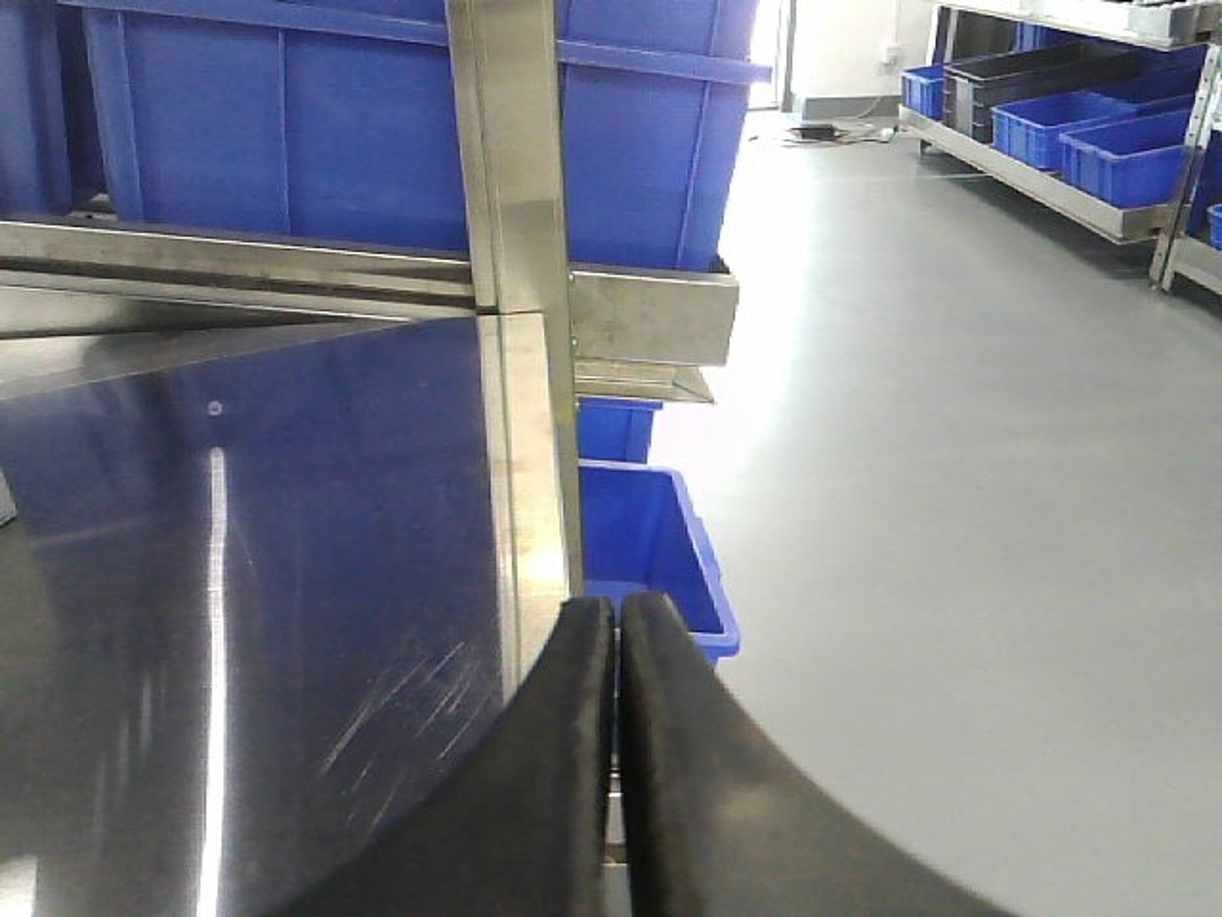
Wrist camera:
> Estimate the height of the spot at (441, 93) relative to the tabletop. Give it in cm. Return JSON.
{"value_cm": 13.2}
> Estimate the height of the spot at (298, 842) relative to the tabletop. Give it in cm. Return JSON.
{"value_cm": 0.0}
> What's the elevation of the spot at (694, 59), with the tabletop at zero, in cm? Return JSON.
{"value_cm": 15.2}
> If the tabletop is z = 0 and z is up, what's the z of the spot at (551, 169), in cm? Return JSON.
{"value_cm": 9.9}
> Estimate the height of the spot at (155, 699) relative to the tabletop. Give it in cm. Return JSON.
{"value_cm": 0.0}
